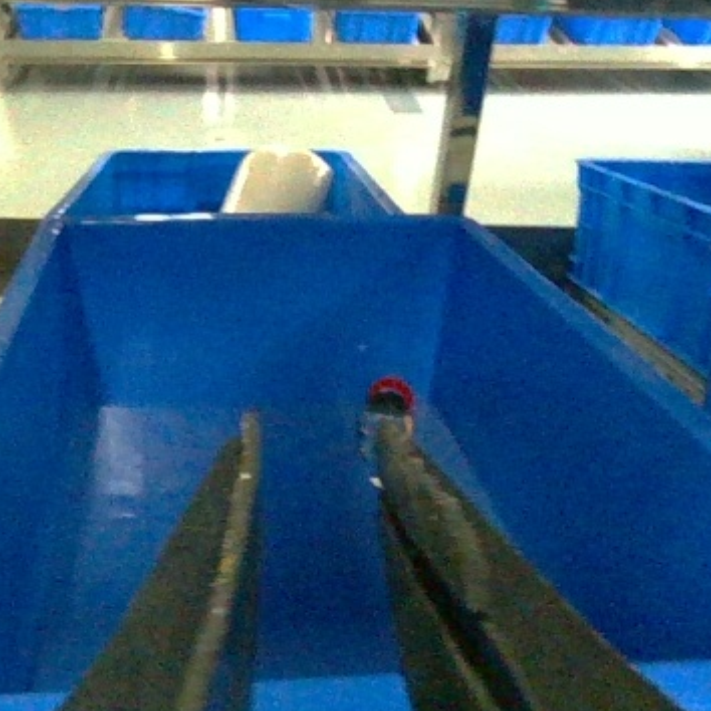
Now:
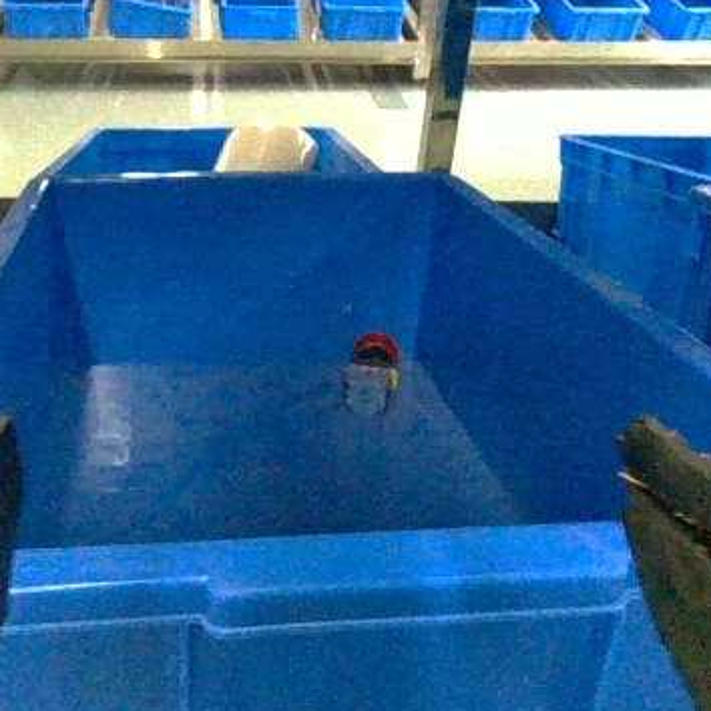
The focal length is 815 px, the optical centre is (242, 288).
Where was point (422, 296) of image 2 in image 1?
[438, 339]
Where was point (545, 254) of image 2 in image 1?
[566, 318]
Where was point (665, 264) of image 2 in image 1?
[686, 301]
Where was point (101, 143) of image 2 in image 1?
[114, 166]
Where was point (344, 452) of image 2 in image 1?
[358, 506]
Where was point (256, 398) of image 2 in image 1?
[269, 444]
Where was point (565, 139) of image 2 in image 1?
[583, 164]
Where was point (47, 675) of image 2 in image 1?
out of view
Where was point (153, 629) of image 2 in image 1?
out of view
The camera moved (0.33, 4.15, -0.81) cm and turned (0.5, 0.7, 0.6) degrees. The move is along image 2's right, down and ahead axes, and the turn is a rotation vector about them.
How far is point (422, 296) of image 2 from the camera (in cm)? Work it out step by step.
In image 1: (438, 339)
Lens distortion: small
Corrected for the turn = (438, 339) rotated by (-0.5, -0.7, -0.6) degrees = (428, 344)
Parallax in y = 344 - 296 = 48 px
Pixels from centre = 344 - 288 = 56 px
Depth = (focal length * move down - pixels from centre * move ahead) / parallax = (815 * 4.15 - 56 * (-0.81)) / 48 = (3382.25 - (-45.36)) / 48 = 3427.61 / 48 = 71.4 cm
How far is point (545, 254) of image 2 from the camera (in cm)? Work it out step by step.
In image 1: (566, 318)
Lens distortion: small
Corrected for the turn = (566, 318) rotated by (-0.5, -0.7, -0.6) degrees = (555, 322)
Parallax in y = 322 - 254 = 68 px
Pixels from centre = 322 - 288 = 34 px
Depth = (focal length * move down - pixels from centre * move ahead) / parallax = (815 * 4.15 - 34 * (-0.81)) / 68 = (3382.25 - (-27.54)) / 68 = 3409.79 / 68 = 50.1 cm
